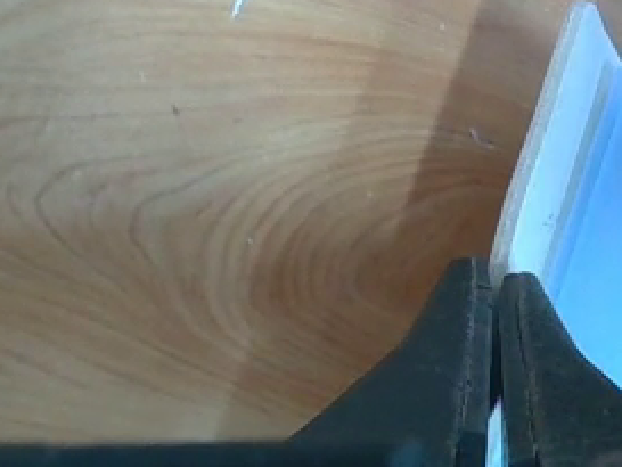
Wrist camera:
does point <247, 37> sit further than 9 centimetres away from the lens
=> Yes
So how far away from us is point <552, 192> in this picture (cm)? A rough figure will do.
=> Depth: 16 centimetres.
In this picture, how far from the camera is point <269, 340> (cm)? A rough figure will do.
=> It's roughly 17 centimetres from the lens.
